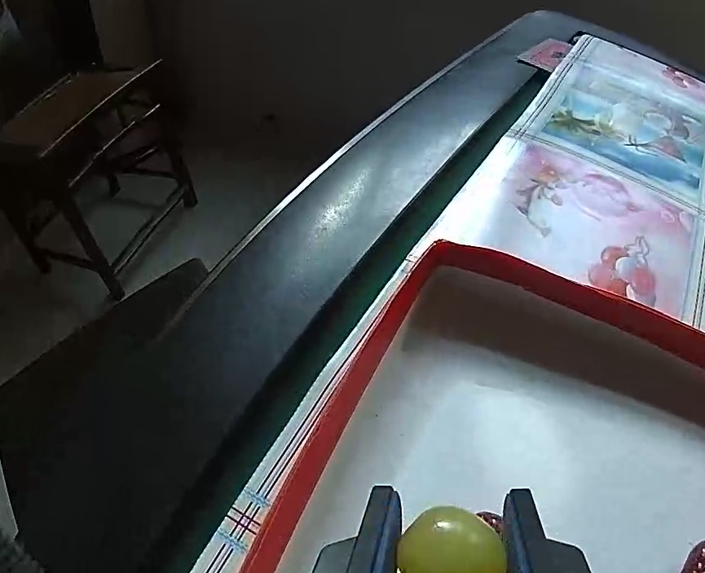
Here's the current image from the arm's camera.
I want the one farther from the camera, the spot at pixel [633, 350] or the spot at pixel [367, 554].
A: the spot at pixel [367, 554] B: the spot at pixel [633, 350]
B
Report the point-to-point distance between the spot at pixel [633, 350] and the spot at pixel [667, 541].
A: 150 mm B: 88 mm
B
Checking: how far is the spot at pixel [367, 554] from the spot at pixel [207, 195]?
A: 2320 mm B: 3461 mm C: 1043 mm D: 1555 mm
D
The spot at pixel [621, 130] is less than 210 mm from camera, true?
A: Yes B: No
B
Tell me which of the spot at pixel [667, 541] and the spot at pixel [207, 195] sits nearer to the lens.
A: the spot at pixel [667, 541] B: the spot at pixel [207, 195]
A
